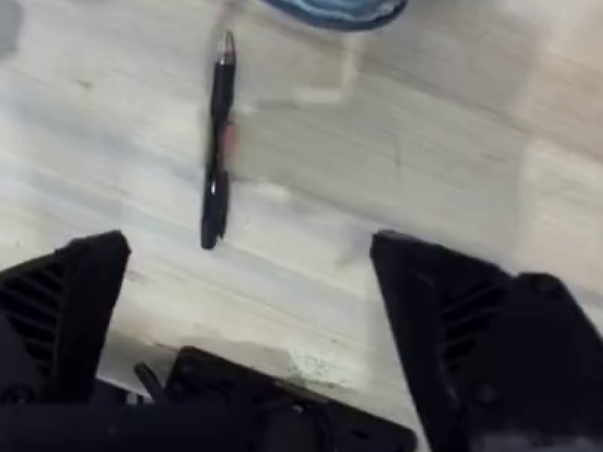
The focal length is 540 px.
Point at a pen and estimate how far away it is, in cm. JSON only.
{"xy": [225, 68], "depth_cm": 31.9}
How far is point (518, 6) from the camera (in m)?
0.29
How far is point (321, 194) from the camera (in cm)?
35.0
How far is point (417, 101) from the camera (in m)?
0.32
